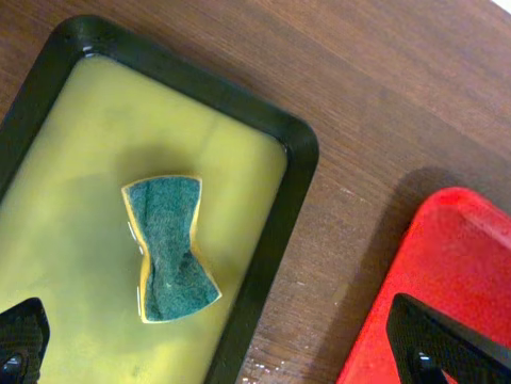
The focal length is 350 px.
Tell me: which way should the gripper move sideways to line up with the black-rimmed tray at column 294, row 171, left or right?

right

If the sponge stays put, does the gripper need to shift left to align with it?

yep

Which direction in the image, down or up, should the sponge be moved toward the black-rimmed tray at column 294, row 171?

up

